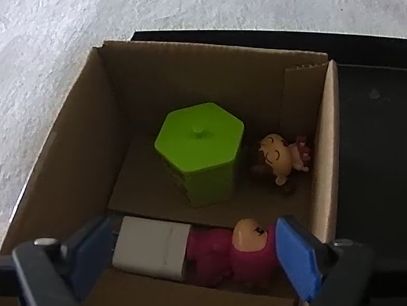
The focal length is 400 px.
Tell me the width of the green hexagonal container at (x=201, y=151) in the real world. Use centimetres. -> 5.3
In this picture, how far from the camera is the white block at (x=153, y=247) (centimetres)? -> 24.5
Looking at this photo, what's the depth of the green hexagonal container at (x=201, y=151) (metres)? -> 0.243
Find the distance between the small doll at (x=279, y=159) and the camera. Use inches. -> 10.0
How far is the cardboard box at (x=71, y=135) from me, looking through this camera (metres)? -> 0.236
